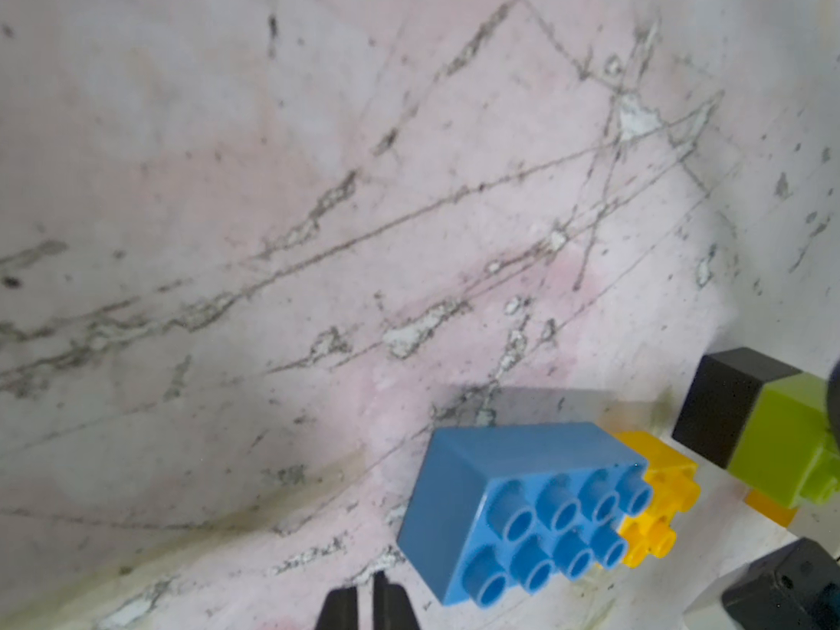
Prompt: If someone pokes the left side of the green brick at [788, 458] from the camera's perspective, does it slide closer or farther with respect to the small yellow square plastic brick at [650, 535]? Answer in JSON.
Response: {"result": "farther"}

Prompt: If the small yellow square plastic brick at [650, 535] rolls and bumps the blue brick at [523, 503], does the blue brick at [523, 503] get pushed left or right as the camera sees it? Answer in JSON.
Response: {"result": "left"}

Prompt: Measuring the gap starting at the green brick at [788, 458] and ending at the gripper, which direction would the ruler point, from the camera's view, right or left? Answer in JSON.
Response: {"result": "left"}

